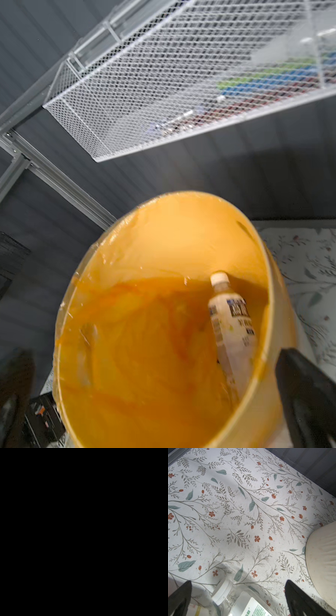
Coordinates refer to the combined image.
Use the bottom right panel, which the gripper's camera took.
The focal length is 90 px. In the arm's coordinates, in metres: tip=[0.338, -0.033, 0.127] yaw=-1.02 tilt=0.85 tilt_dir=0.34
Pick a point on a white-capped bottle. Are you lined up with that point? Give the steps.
White-capped bottle: pixel (237, 602)
Going straight down, the gripper lands at: (226, 579)
Offset right in the picture ≈ 0.023 m
Offset up in the picture ≈ -0.037 m
Picture right, in the arm's axes = (cos(yaw), sin(yaw)) = (cos(-1.02), sin(-1.02)) = (0.523, -0.852)
Picture up, in the arm's axes = (-sin(yaw), cos(yaw)) = (0.852, 0.523)
Move = offset right * picture right + offset up * picture up = 0.023 * (0.523, -0.852) + (-0.037) * (0.852, 0.523) = (-0.019, -0.039) m
New position = tip + move = (0.338, -0.033) + (-0.019, -0.039) = (0.319, -0.072) m
Distance to move = sqrt((-0.019)^2 + (-0.039)^2) = 0.043 m
Lined up (within 0.02 m)? 0.043 >= 0.02, so no
